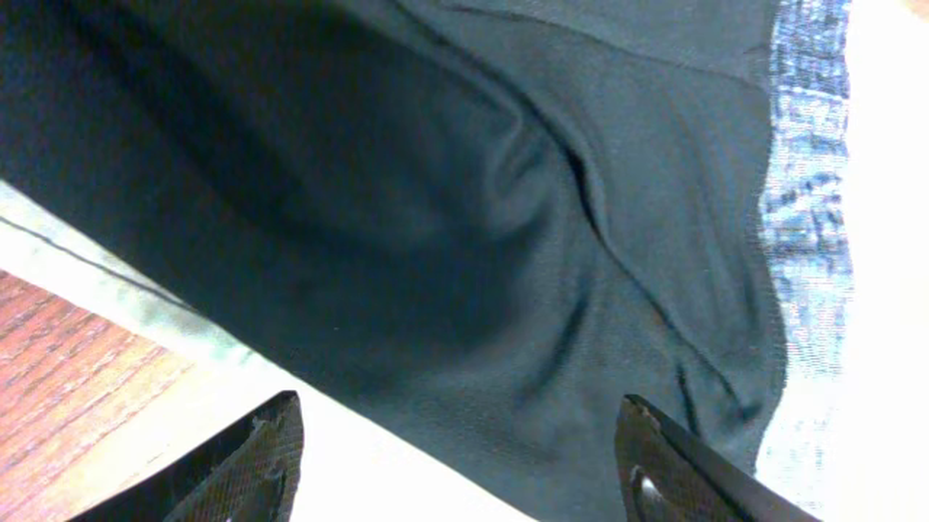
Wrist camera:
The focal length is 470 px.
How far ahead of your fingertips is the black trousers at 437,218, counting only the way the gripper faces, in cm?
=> Something like 6.1 centimetres.
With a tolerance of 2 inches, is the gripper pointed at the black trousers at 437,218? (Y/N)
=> Y
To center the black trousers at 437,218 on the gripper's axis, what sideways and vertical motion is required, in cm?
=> Go 0.7 centimetres to the left and 2.4 centimetres up.
